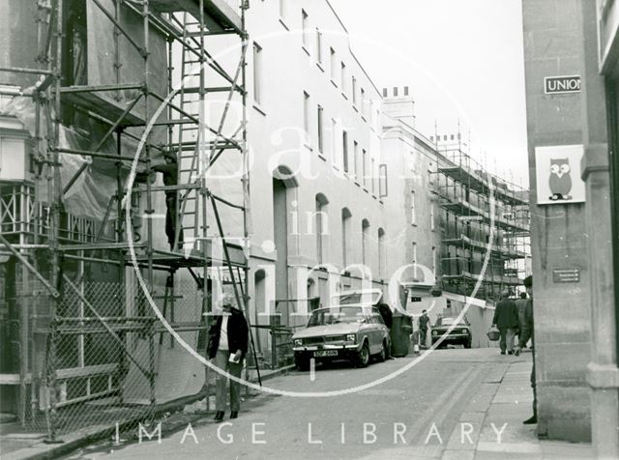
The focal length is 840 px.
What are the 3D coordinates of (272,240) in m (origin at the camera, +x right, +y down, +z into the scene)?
(-1.05, 0.29, 23.69)

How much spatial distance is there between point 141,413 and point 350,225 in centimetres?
2331

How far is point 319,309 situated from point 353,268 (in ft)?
43.2

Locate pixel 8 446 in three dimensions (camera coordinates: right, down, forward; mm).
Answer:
(-3358, 2420, 9352)

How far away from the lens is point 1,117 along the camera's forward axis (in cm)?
1102

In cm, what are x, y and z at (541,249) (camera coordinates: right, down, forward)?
(250, 21, 907)

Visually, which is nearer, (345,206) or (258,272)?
(258,272)

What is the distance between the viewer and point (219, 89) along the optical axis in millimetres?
16125

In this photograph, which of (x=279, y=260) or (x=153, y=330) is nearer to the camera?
(x=153, y=330)

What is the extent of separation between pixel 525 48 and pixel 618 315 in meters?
3.63

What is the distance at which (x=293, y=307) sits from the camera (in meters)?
25.9

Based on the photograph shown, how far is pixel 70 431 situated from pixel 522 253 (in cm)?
6113

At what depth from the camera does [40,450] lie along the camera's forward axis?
9039mm

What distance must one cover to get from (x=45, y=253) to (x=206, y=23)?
664cm

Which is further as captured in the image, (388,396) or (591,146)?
(388,396)

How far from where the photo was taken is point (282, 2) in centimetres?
2655

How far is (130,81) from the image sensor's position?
13438 millimetres

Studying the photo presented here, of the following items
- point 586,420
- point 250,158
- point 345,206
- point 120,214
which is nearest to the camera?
point 586,420

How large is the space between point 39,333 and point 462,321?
32835 mm

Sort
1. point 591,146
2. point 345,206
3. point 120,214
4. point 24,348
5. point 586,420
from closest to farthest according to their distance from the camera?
point 591,146 < point 586,420 < point 24,348 < point 120,214 < point 345,206

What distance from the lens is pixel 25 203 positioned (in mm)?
11383

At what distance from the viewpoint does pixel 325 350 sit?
19.8 metres

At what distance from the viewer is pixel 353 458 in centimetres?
866
